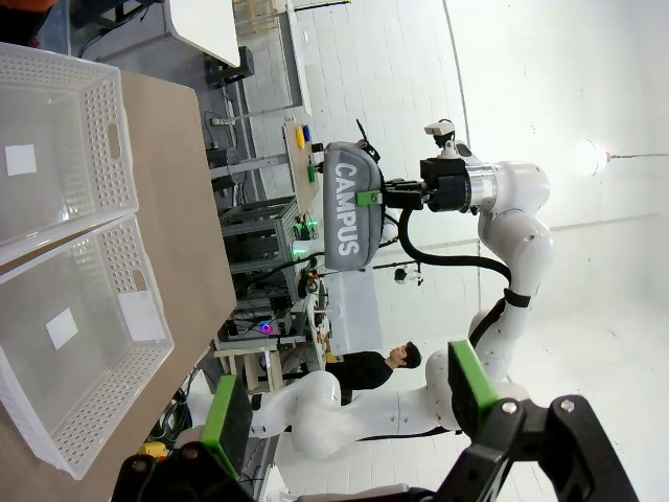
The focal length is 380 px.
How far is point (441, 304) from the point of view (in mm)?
4246

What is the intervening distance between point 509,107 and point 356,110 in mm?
1674

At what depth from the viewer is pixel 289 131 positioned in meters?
2.286

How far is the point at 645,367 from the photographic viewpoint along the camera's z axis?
8.993 feet

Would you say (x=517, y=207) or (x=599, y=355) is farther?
(x=599, y=355)

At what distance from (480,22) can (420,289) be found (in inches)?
121.23

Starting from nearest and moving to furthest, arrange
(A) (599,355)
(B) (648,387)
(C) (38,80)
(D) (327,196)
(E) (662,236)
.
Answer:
1. (C) (38,80)
2. (D) (327,196)
3. (B) (648,387)
4. (A) (599,355)
5. (E) (662,236)

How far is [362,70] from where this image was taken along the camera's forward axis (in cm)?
371.2

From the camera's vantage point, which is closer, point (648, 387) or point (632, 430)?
point (632, 430)

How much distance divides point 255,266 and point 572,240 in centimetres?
362.0

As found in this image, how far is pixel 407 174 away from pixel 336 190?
3.593m

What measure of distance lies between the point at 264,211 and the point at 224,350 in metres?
1.071

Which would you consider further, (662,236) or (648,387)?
(662,236)

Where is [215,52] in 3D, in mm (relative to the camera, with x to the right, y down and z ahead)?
(-376, -639, 1036)

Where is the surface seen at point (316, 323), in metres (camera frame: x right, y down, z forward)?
(-0.151, 0.528, 2.946)

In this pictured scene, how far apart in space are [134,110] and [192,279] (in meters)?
0.375

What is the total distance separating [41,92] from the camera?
350 millimetres

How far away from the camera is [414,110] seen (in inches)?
148.53

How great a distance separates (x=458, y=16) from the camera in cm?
336.1

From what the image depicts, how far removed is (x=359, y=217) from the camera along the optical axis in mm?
603

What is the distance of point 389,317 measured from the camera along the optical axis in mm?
4355

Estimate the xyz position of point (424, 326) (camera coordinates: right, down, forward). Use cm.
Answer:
(105.3, 83.0, 434.3)

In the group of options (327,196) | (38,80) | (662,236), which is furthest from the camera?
(662,236)
